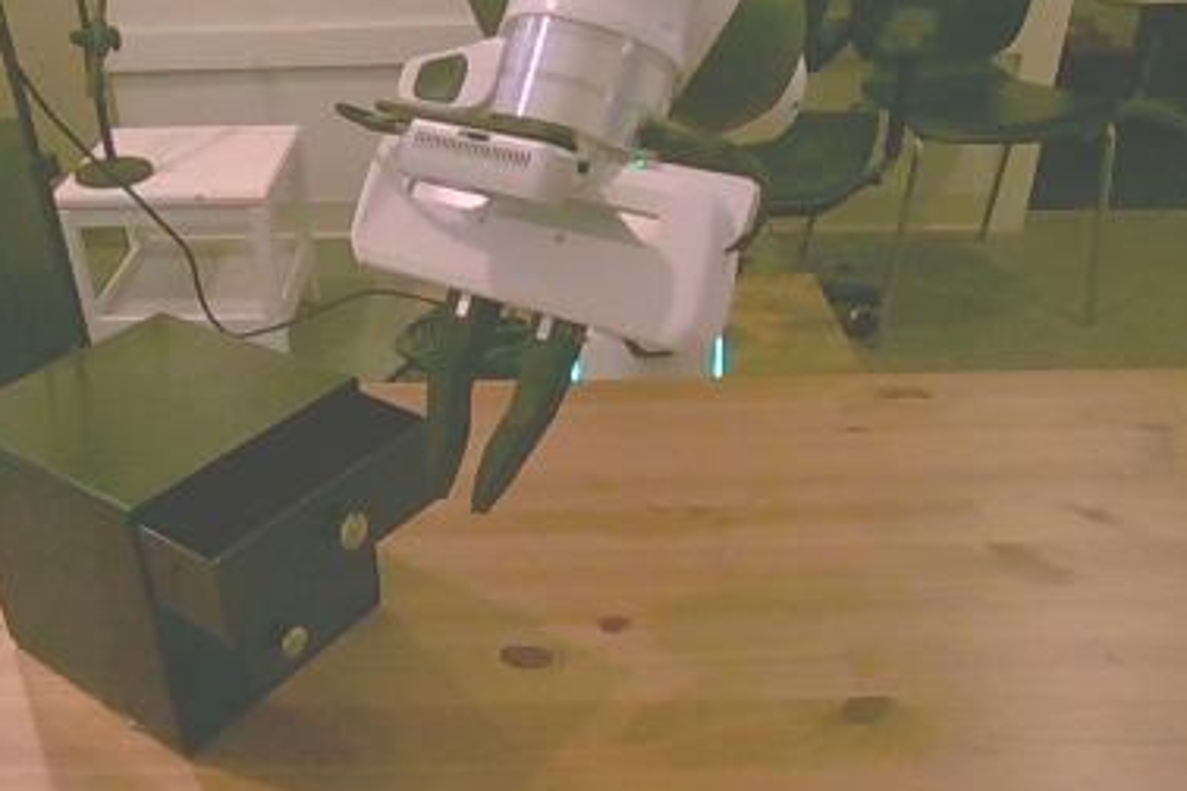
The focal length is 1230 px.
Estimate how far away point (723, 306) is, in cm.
54.1
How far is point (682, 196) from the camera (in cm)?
53.0
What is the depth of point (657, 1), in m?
0.54
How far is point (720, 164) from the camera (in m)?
0.54
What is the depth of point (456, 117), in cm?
58.8
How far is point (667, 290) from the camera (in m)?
0.53
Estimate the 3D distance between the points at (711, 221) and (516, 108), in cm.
10.3
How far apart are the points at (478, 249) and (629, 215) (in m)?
0.08
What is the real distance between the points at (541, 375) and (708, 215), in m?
0.10
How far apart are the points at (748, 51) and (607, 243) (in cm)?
16.5
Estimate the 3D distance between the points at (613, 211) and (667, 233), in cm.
3.0
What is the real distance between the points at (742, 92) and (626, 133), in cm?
13.1
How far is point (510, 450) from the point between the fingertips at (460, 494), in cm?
4.1
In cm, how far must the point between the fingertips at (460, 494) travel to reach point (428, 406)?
4.6
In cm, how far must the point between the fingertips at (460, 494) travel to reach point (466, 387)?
5.3
